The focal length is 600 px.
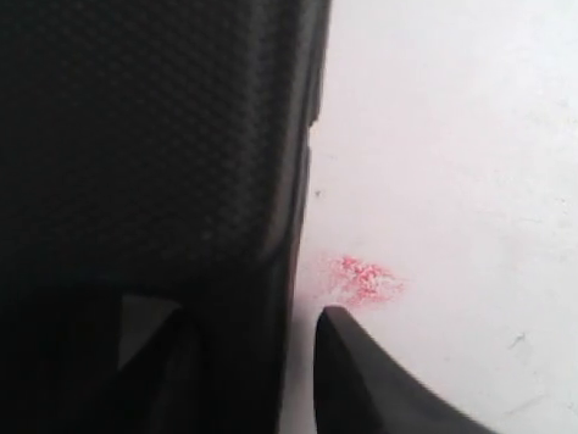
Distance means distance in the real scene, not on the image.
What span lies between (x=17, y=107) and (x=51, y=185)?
11mm

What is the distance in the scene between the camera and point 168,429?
0.08m

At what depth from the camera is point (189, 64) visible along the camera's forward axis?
0.08 meters

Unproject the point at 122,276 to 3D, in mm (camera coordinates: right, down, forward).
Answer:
(-23, 8, 82)

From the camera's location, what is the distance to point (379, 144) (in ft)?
0.44

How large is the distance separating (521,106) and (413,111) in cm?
2.2

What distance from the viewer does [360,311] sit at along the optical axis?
0.14 metres

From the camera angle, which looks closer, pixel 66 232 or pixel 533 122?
pixel 66 232

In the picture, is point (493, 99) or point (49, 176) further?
point (493, 99)

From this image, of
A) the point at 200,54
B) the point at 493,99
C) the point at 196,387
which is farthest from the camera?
the point at 493,99

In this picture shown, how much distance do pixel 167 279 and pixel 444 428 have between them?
40 mm

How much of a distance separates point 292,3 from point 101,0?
2.5 cm

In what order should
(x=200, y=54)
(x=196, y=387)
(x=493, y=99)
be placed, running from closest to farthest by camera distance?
(x=200, y=54), (x=196, y=387), (x=493, y=99)

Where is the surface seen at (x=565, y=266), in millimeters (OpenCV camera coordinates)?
(59, 11, 134)

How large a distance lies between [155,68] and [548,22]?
89 millimetres

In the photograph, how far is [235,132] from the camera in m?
0.08

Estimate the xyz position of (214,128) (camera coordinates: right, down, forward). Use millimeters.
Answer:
(-10, -12, 79)

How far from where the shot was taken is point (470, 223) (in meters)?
0.13

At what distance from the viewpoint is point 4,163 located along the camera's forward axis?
79 millimetres

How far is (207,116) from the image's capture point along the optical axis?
7.9 cm

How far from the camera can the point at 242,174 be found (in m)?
0.08

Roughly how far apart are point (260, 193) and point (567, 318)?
0.289 ft
